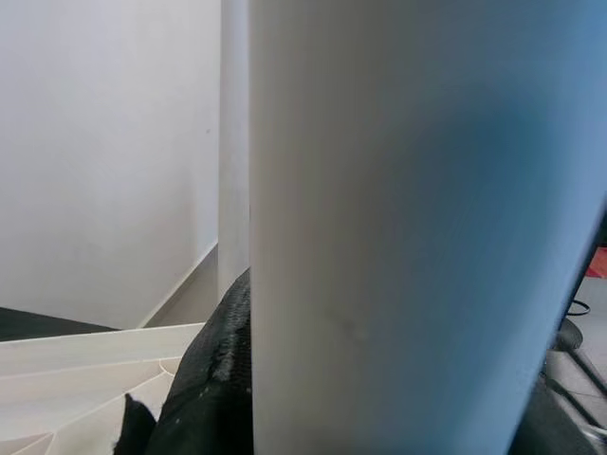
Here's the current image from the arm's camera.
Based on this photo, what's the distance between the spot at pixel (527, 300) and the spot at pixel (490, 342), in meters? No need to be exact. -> It comes to 0.01 meters.
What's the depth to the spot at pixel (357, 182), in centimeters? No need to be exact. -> It's roughly 6 centimeters from the lens.
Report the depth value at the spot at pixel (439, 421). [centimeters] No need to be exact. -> Maybe 6 centimeters.
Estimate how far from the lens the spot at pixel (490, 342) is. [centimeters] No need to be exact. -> Estimated at 6 centimeters.
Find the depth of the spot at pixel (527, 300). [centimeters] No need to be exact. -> The depth is 6 centimeters.
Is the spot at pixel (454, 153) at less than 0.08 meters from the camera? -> Yes
